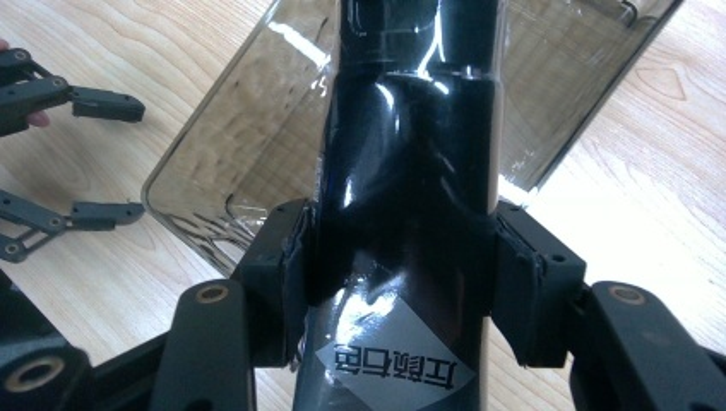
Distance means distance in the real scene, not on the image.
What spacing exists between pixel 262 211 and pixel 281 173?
0.096ft

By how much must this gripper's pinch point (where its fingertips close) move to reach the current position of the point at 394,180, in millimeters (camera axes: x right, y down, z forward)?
(-2, -12, -37)

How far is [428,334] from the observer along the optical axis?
0.244ft

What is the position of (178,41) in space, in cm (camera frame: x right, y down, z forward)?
(-13.9, -12.3, 27.9)

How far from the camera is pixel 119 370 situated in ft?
0.185

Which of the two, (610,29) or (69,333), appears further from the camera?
(69,333)

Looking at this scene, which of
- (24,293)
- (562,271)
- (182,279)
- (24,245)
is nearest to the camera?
(562,271)

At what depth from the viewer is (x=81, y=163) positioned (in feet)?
0.948

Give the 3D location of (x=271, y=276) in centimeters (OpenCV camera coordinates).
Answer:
(-1.7, 1.3, 6.8)

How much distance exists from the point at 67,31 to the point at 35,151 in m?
0.101

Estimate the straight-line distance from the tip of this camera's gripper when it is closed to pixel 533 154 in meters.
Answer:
0.153

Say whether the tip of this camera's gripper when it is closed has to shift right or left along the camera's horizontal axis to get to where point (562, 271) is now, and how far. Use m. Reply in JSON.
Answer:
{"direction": "right", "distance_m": 0.027}

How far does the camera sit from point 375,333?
0.243 feet

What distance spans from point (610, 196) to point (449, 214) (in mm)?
189

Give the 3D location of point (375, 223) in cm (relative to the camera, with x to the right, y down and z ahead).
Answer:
(0.3, 0.4, 7.7)

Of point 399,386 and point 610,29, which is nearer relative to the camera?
point 399,386

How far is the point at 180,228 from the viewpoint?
0.268 meters

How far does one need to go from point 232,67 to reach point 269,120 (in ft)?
0.167

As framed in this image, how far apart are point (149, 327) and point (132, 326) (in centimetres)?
1.4

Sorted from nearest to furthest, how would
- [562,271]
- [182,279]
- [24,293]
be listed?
[562,271]
[182,279]
[24,293]

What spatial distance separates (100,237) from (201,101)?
5.06 inches

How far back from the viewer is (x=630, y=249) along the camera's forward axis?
0.698 feet

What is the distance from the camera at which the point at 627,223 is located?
0.214 m

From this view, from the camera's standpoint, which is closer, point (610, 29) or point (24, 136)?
point (610, 29)

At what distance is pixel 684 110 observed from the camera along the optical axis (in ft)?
0.697

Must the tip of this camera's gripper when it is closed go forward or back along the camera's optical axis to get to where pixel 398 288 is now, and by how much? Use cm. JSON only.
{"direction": "back", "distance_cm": 3.8}

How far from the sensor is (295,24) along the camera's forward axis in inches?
10.31
